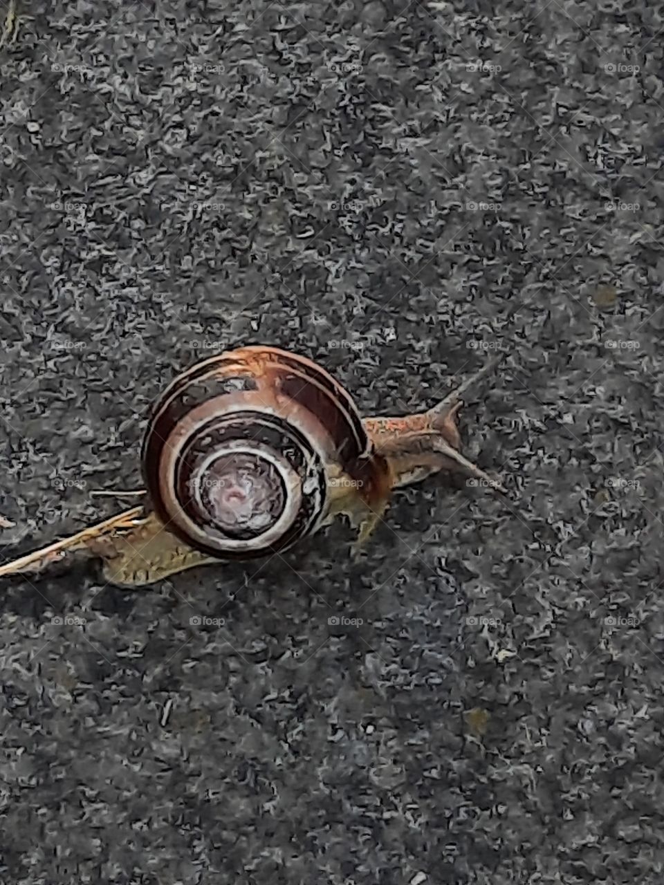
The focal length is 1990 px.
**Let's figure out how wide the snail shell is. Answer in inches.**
0.8 in

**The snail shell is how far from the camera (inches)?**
7.2 in

